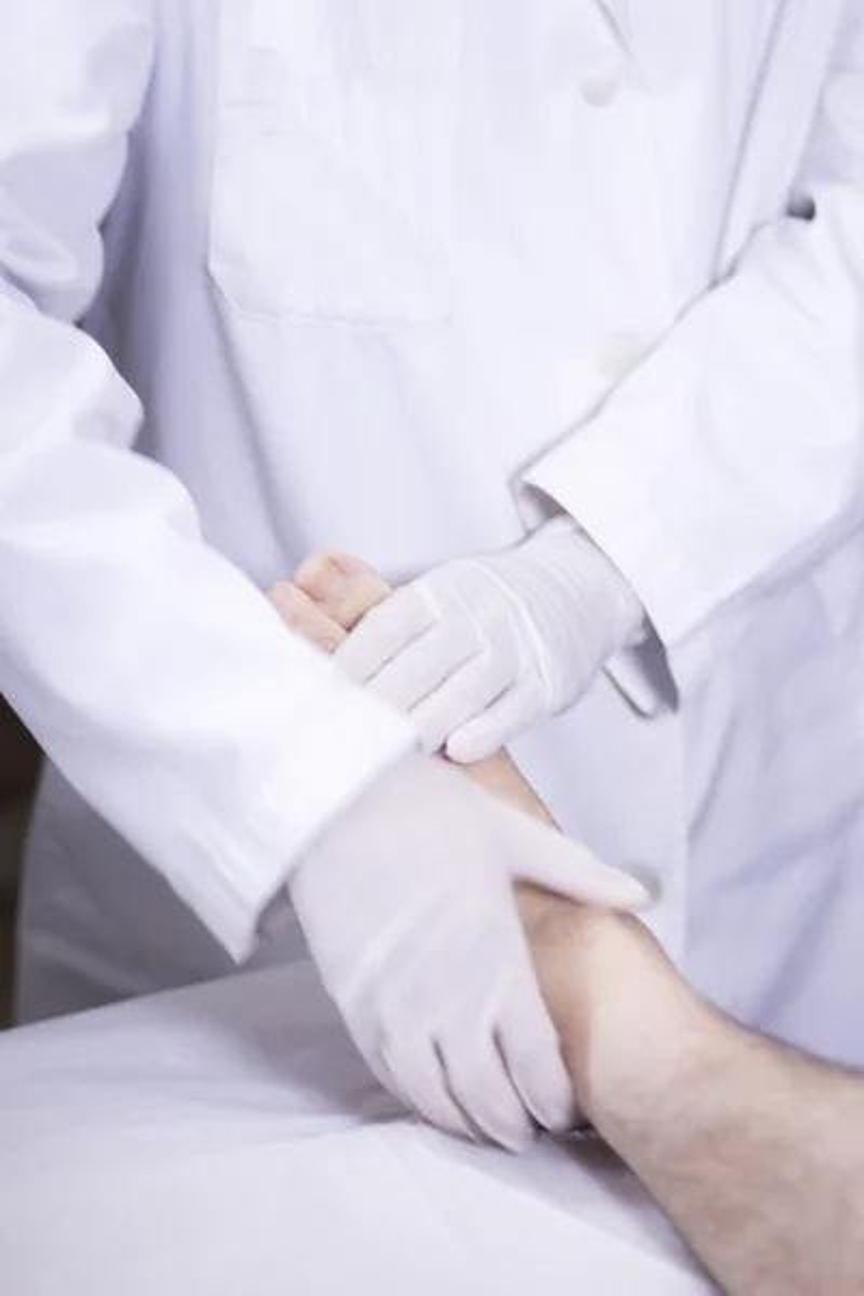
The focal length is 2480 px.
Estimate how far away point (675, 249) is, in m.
1.191
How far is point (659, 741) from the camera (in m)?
1.214
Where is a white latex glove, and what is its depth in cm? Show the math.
Position in the image: (446, 945)
Edges: (398, 767), (502, 1143)
Size in the image = √((502 - 398)² + (1143 - 767)²) = 390 px
True size ≈ 15.5 cm
Depth = focal length · true size / size in the image = 2480 · 15.5 / 390 = 98.6 cm
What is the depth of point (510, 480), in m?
1.185
